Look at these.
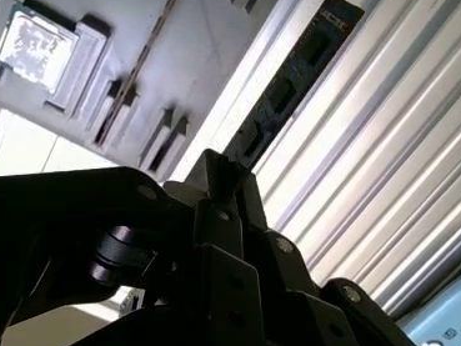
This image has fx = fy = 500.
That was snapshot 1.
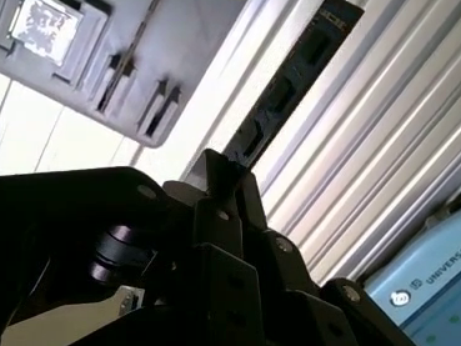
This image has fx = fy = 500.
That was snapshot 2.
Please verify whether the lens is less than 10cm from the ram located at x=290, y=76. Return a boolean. False
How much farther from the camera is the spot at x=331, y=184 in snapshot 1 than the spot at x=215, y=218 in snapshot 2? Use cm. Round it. 22cm
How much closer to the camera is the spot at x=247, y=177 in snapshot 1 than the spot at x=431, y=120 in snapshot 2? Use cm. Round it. 23cm
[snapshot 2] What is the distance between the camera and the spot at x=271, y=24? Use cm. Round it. Approx. 33cm
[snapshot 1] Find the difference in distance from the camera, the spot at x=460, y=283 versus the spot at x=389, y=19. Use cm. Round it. Approx. 5cm
